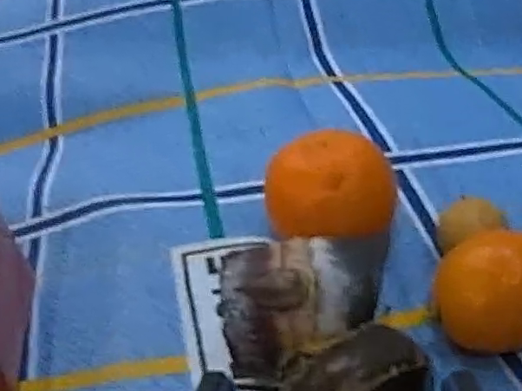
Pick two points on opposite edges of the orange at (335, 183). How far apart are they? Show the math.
Actual span: about 4.4 cm
Edges: (265, 183), (394, 183)
Span in pixels = 394 - 265 = 129 px
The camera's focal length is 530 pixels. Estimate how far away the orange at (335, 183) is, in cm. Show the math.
Distance from the camera = focal length * actual span / span in pixels = 530 * 4.4 / 129 = 18.1 cm
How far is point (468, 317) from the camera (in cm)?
14.6
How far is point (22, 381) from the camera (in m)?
0.150
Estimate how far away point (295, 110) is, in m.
0.256
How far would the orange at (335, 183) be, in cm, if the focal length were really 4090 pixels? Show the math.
Distance from the camera = focal length * actual span / span in pixels = 4090 * 4.4 / 129 = 139.5 cm
